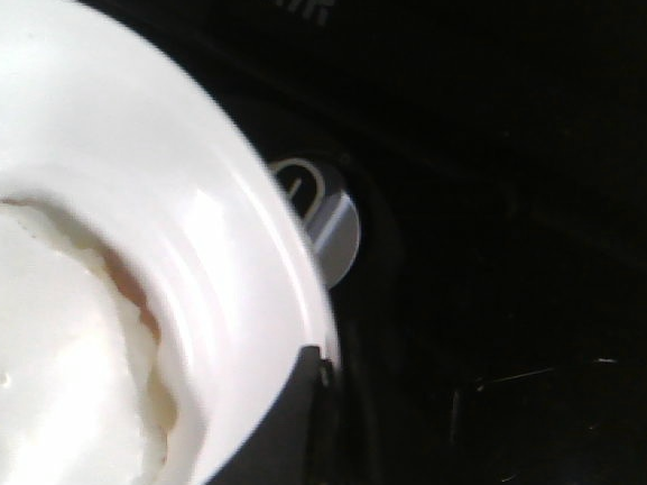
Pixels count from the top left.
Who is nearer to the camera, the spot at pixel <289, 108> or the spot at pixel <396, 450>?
spot at pixel <396, 450>

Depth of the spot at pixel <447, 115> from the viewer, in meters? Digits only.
0.17

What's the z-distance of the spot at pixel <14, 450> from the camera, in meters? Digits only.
0.16

